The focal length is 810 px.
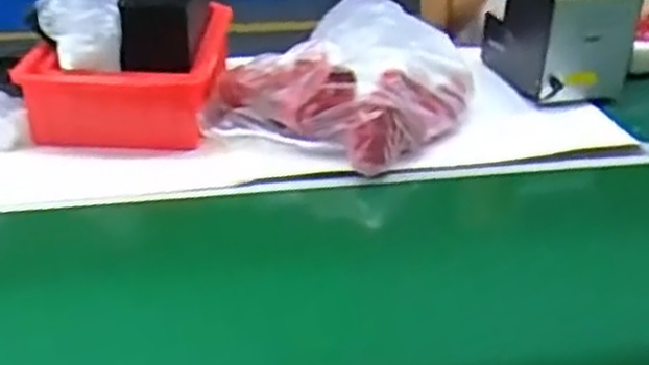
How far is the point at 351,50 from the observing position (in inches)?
34.97

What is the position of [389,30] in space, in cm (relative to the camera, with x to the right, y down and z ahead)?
(7.5, -17.4, 92.6)

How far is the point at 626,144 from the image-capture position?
0.950m

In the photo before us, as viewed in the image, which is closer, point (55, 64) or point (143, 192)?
point (143, 192)

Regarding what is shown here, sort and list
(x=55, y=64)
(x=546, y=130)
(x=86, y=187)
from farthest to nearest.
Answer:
(x=546, y=130) → (x=55, y=64) → (x=86, y=187)

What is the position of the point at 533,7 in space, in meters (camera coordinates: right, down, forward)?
(0.265, -0.221, 1.026)

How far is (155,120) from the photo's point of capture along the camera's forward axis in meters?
0.911

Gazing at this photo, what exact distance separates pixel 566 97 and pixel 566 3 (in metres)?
0.121

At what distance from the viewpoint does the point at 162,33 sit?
89.7 cm

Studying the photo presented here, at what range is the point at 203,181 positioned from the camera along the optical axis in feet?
2.782

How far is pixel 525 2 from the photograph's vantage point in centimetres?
104.8

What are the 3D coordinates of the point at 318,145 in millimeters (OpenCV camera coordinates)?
(-6, -40, 876)

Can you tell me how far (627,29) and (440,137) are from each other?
28.7 centimetres

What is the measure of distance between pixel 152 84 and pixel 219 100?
0.293 feet

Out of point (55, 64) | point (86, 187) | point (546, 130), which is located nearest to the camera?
point (86, 187)

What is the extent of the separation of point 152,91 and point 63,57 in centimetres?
10.8

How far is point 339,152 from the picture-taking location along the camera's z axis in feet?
2.870

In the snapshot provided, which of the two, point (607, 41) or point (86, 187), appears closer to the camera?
point (86, 187)

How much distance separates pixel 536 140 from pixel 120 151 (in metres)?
0.513

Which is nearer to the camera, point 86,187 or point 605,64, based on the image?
point 86,187

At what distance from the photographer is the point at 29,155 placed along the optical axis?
830mm

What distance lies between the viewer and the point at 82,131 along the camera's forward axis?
0.903m

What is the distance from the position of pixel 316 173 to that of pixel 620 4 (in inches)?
17.43
